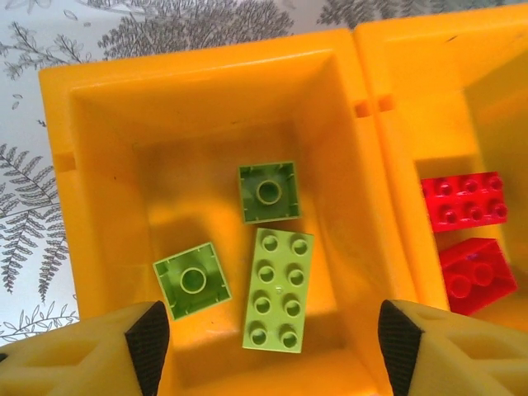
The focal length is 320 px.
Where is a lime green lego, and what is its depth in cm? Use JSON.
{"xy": [274, 327], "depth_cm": 16.8}
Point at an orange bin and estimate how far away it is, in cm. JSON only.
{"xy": [446, 76], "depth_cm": 18.3}
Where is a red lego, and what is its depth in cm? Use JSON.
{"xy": [479, 278], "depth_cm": 18.2}
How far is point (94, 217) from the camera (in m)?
0.115
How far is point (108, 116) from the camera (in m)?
0.140
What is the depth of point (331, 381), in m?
0.161
